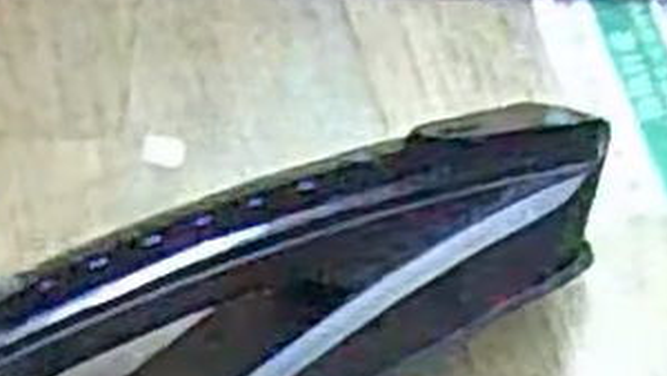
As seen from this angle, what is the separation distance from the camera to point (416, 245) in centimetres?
41.9

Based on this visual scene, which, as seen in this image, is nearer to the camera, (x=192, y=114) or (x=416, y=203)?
(x=416, y=203)

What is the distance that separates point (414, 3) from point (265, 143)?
7.7 centimetres

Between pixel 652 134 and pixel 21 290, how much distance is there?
22.8cm

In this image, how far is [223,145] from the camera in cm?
52.8

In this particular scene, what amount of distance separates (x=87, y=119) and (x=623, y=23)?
0.631 feet

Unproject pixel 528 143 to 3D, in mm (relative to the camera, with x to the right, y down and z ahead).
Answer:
(55, -13, 437)

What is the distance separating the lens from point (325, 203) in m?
0.420

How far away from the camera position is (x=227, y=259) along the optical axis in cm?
40.4

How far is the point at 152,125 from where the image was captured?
1.732 feet

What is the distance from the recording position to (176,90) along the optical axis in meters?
0.536

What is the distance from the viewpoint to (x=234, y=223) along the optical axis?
1.374 feet

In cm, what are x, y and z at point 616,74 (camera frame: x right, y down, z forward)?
(9.9, -4.0, 54.2)

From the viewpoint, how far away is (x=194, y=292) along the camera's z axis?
40.2 cm

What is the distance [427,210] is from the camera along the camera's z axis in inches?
16.62

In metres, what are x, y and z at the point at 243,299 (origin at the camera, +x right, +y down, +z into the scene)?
(-0.023, 0.029, 0.405)

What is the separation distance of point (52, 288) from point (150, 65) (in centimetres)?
14.8

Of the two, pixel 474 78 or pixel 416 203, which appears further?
pixel 474 78

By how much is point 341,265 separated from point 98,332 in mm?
66

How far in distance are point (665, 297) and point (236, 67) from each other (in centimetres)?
16.6
